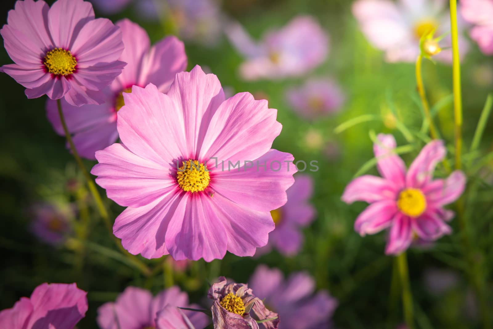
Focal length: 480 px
**How far does the pink petal at pixel [131, 177] extend at its longest (centimeters)?**
2.9

**Hey, how wide's the yellow disc floret at pixel [193, 176] (centimeters)?**
1.3

**Grasp planning: width of the pink petal at pixel [131, 177] (centimeters)?**
1.8

**For the large pink cosmos flower at pixel [192, 172], is its width over 10 centimetres? Answer yes or no.**
no

**Find the distance between the pink petal at pixel [131, 177] and the camera. (in centimeters)**
17.7

